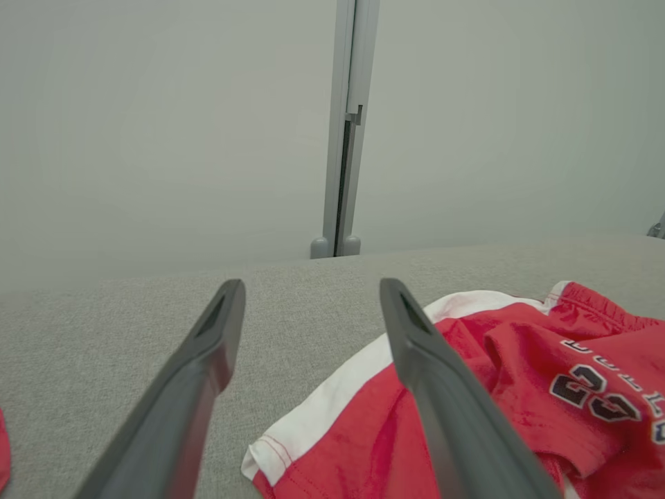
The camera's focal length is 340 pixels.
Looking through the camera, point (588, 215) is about 94 centimetres away.
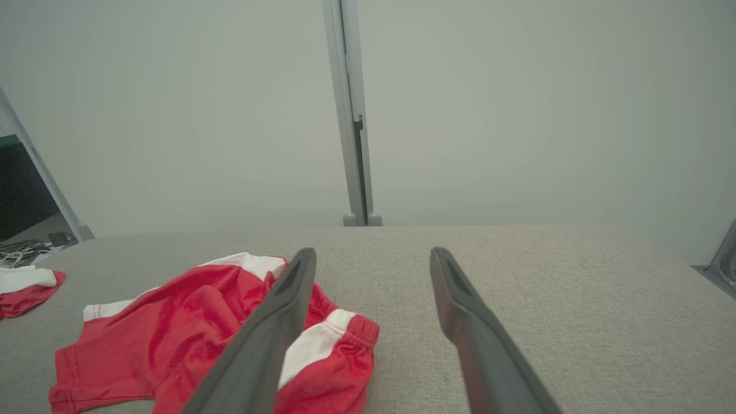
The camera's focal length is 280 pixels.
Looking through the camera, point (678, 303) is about 28 centimetres away.
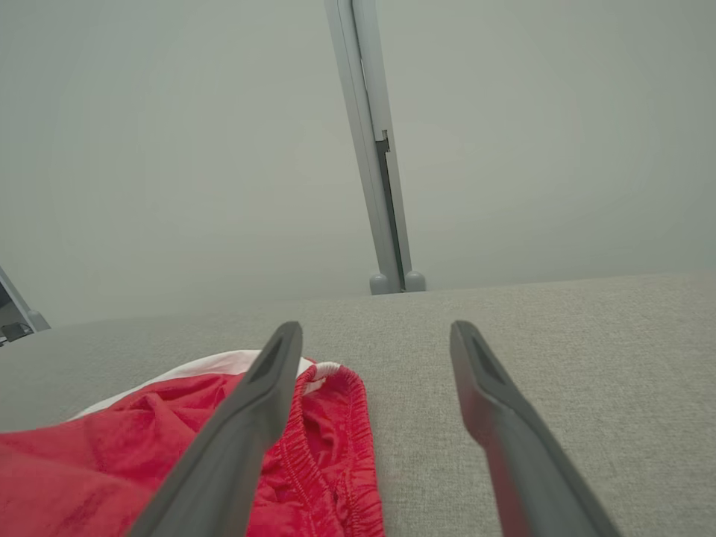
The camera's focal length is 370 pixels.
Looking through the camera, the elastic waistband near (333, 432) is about 22 centimetres away.
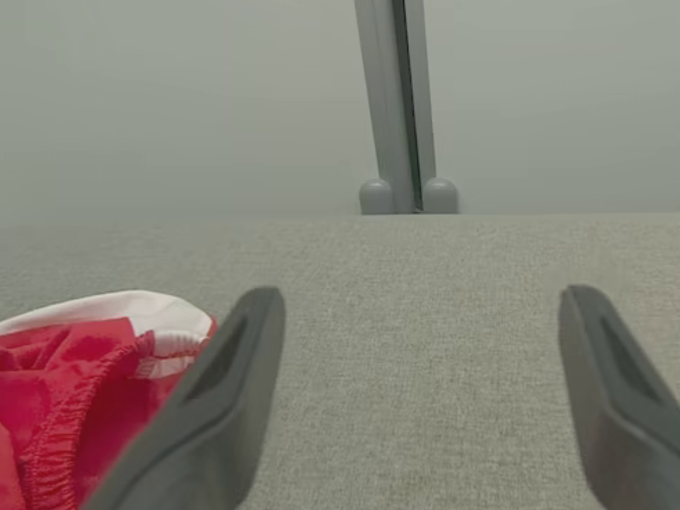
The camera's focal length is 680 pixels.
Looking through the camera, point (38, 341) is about 32 centimetres away.
